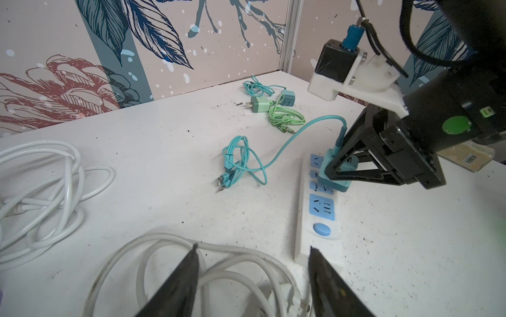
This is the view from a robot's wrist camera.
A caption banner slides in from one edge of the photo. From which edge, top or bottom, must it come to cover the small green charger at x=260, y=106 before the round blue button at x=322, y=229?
top
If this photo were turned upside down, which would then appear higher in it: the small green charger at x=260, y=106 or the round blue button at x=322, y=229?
the round blue button
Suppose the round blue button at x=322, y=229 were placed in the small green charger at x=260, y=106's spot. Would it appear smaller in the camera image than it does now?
yes
